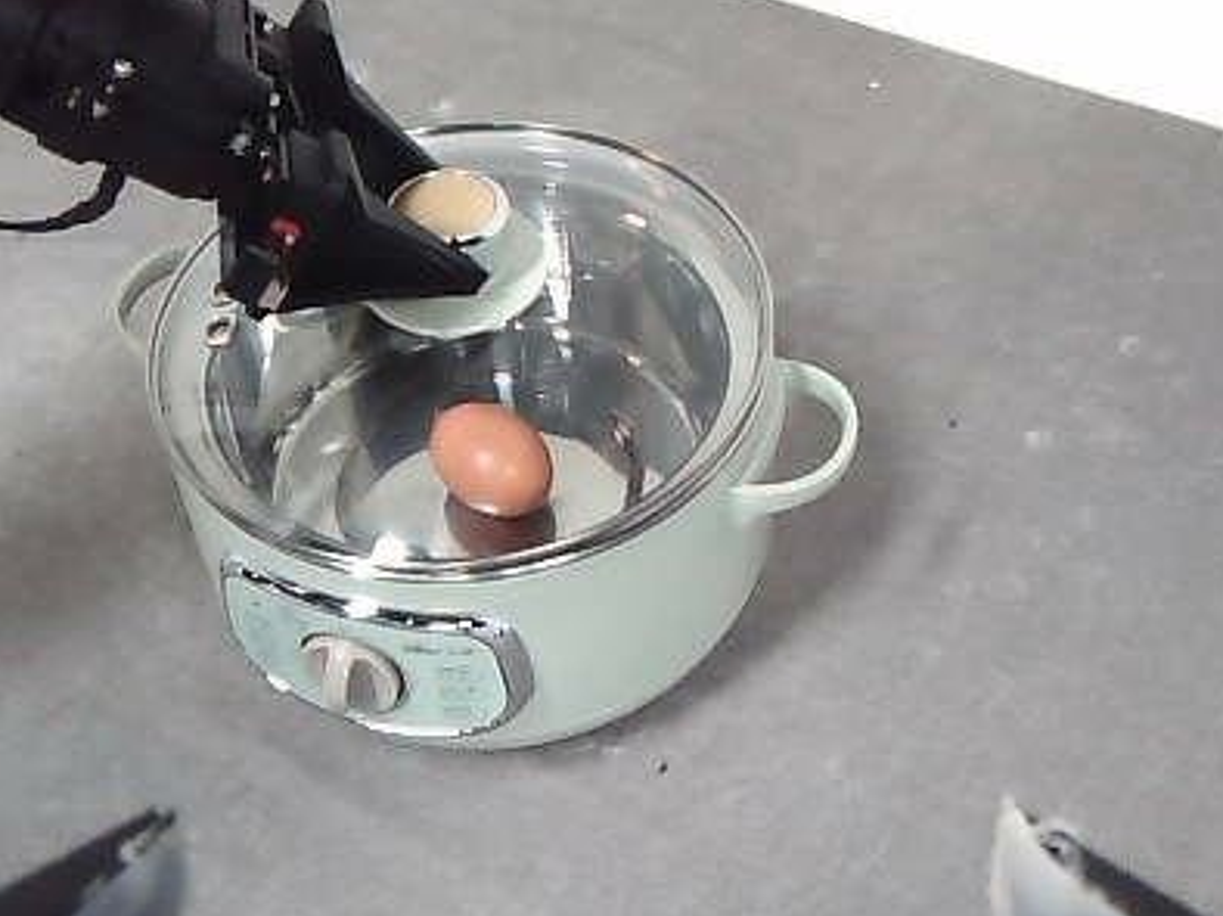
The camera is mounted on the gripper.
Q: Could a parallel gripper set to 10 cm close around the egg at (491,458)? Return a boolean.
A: True
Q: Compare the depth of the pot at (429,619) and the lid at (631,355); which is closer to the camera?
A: The pot
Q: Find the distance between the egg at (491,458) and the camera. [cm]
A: 56.2 cm
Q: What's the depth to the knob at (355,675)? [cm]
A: 50.1 cm
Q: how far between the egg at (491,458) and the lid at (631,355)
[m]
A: 0.090 m
